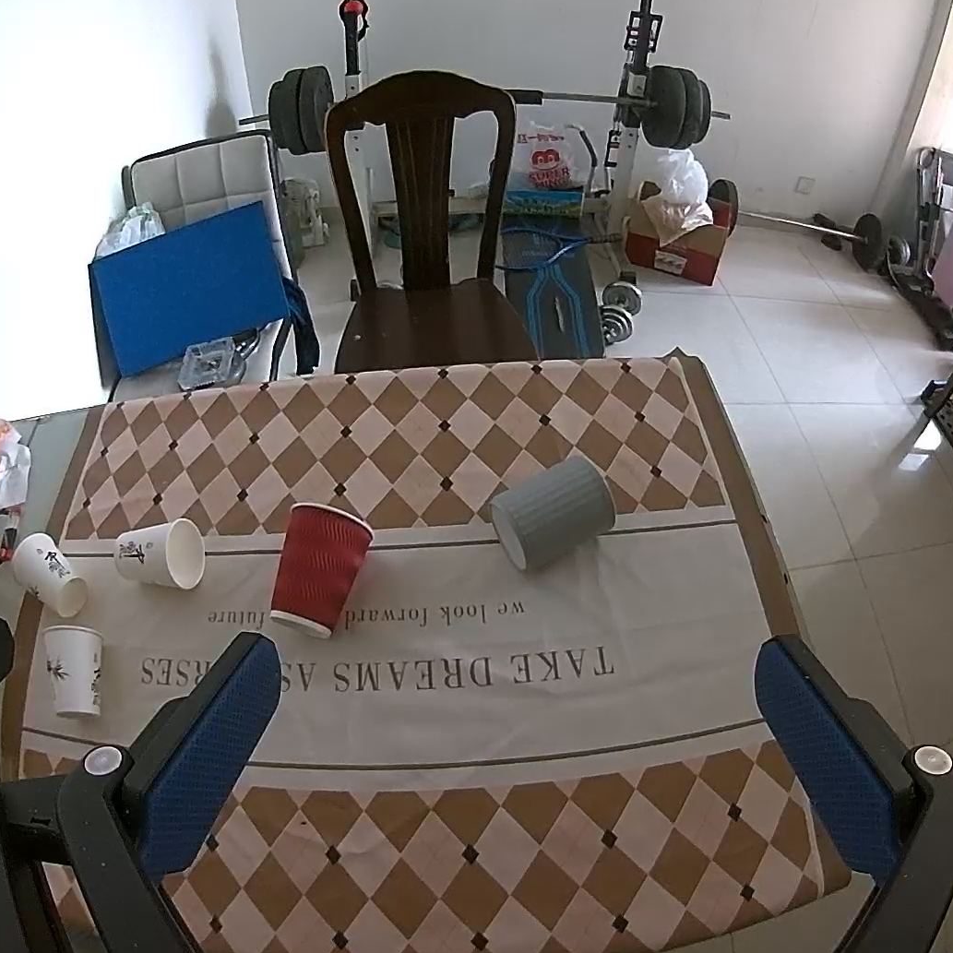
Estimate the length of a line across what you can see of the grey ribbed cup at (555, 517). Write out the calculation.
True span: about 7.8 cm
Edge pixels: (534, 477), (572, 548)
Span in the image = sqrt((572 - 534)^2 + (548 - 477)^2) = 81 px
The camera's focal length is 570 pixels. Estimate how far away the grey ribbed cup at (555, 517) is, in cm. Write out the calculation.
Depth = focal length * true span / span in the image = 570 * 7.8 / 81 = 54.9 cm
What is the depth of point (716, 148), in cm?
218.9
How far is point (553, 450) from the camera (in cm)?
67.5
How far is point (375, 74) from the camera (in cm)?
180.3
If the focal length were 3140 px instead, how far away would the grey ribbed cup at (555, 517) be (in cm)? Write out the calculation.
Depth = focal length * true span / span in the image = 3140 * 7.8 / 81 = 302.4 cm
